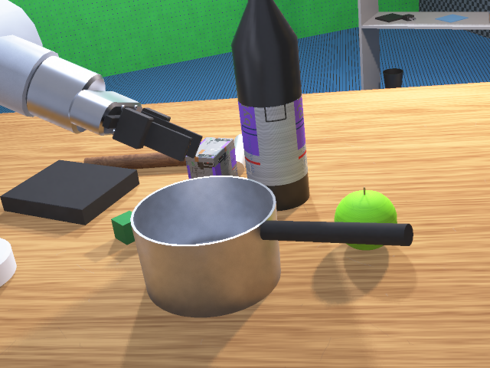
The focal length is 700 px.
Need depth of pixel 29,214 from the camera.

~106.0 cm

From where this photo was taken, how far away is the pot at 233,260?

~75.6 cm

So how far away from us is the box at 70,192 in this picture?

~105.9 cm

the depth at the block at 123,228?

~93.7 cm

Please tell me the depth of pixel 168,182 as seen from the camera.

~111.5 cm

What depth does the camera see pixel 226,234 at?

~92.1 cm

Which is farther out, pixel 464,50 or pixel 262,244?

Pixel 464,50

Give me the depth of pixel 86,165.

~114.6 cm

